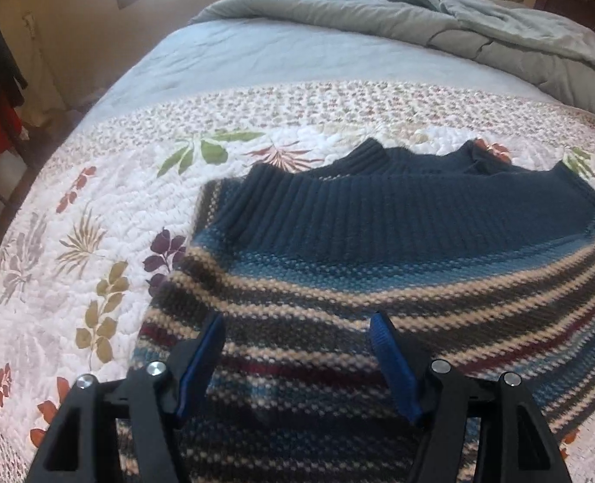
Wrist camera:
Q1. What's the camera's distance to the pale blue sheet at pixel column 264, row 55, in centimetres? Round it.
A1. Depth: 54 centimetres.

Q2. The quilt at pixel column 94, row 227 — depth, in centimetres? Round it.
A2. Depth: 24 centimetres.

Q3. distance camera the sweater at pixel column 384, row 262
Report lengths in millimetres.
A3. About 160 millimetres.

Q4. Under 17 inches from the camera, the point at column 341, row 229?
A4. yes

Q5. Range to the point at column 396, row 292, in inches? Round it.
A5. I'd say 6 inches.

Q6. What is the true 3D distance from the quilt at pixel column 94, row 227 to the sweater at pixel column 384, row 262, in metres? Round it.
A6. Straight line: 0.31 metres.

